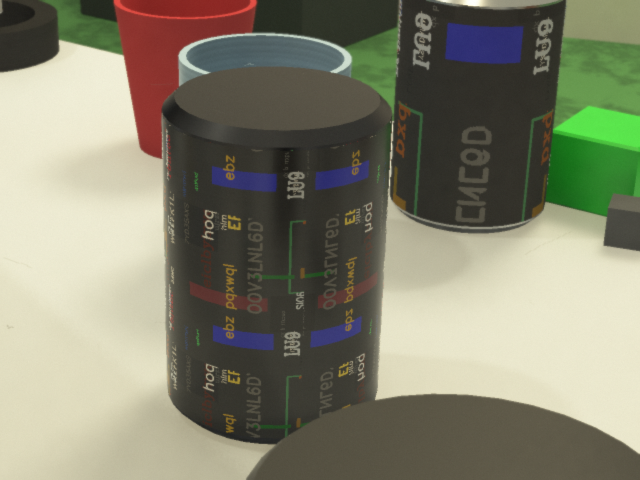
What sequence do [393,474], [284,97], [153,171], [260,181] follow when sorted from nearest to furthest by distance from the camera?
[393,474] → [260,181] → [284,97] → [153,171]

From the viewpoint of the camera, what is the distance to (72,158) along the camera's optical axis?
0.675 meters

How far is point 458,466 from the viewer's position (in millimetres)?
230

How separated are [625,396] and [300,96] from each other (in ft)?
0.532

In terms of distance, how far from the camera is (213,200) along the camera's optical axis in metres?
0.403

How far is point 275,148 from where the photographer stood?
391mm

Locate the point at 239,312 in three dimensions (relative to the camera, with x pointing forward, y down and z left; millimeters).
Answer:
(414, 23, 25)

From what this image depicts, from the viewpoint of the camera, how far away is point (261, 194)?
0.397 metres

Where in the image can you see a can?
(273,247)

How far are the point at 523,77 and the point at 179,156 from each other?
0.706ft

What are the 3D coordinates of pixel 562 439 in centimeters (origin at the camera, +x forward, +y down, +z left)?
(23.9, 3.6, -4.4)

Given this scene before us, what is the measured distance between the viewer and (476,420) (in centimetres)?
24.4

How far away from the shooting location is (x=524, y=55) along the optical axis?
567 mm

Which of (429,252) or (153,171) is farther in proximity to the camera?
(153,171)

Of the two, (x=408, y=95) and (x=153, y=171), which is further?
(x=153, y=171)

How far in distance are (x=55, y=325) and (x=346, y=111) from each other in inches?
6.49

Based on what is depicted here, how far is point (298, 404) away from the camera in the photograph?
428 millimetres
